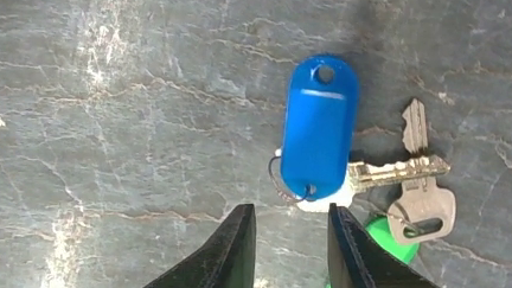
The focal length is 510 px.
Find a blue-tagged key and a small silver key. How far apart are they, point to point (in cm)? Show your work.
Blue-tagged key: at (319, 128), depth ≈ 16.2 cm
Small silver key: at (423, 205), depth ≈ 17.8 cm
Difference in the image plane ≈ 4.5 cm
Depth difference = 17.8 - 16.2 = 1.6 cm
Straight-line distance = sqrt(difference in the image plane^2 + depth difference^2) = sqrt(4.5^2 + 1.6^2) = 4.8 cm
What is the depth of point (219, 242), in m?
0.11
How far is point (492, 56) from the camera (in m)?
0.16
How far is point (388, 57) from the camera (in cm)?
15.8
